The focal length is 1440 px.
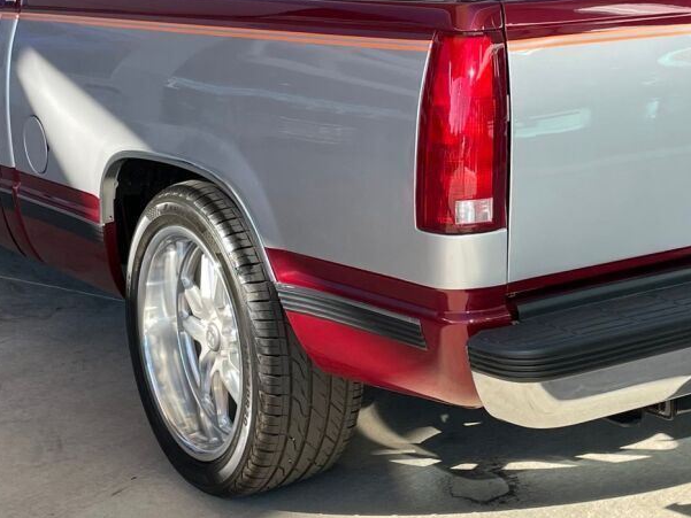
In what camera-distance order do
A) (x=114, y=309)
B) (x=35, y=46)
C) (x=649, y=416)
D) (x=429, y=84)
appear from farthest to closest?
(x=114, y=309) → (x=35, y=46) → (x=649, y=416) → (x=429, y=84)

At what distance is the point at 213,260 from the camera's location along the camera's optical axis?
12.7 feet

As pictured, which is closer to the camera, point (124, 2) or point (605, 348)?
point (605, 348)

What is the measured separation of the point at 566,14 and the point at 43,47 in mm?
1936

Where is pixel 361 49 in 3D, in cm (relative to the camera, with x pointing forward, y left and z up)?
(320, -4, 47)

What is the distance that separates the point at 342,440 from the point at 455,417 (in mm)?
779

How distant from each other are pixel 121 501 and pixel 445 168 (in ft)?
5.32

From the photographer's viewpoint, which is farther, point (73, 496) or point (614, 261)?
point (73, 496)

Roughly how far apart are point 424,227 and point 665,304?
1.92 feet

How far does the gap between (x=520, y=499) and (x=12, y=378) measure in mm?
2035

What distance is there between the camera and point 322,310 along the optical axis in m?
3.44

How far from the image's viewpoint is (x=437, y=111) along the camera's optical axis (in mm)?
3009

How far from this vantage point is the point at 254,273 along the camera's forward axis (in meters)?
3.66

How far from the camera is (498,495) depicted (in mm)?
4028

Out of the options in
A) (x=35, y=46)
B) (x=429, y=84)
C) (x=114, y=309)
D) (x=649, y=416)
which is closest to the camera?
(x=429, y=84)

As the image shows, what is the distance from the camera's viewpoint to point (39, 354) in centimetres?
543

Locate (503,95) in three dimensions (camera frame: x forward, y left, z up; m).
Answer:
(3.00, -0.33, 0.34)

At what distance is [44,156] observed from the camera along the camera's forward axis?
453 cm

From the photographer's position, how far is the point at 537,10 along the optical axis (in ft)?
9.96

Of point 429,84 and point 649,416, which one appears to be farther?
point 649,416

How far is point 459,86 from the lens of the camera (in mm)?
2978

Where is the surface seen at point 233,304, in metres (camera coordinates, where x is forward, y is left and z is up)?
(3.77, 0.29, -0.12)

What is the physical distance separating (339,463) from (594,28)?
1.73 m
